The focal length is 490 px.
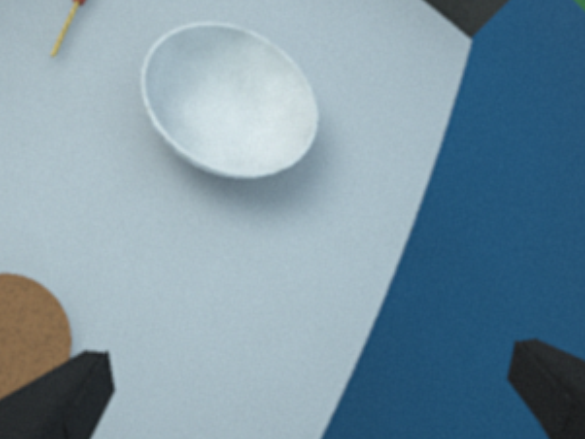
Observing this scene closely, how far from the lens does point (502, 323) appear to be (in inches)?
67.84

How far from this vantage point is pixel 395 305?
1540 millimetres

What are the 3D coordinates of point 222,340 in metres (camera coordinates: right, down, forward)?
(-0.053, 0.095, 0.370)

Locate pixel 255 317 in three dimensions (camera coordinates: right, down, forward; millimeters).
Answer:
(-29, 79, 390)

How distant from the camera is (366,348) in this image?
143.4cm

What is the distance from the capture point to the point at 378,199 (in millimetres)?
496

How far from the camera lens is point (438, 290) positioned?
164.4cm

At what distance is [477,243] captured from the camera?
1.823 m

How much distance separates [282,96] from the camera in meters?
0.465

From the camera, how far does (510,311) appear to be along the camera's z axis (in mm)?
1765

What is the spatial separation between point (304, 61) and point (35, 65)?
290mm
